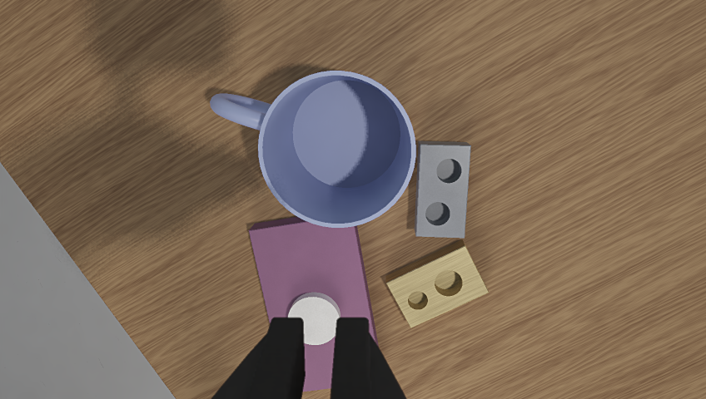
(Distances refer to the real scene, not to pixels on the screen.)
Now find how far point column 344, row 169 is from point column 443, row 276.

about 10.7 cm

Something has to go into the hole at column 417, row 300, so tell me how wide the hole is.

about 1.4 cm

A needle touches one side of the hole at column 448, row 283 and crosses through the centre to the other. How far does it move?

about 1.9 cm

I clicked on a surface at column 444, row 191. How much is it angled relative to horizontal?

about 0 deg

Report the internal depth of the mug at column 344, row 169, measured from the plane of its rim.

about 8.0 cm

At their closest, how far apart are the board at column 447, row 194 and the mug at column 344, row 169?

about 1.0 cm

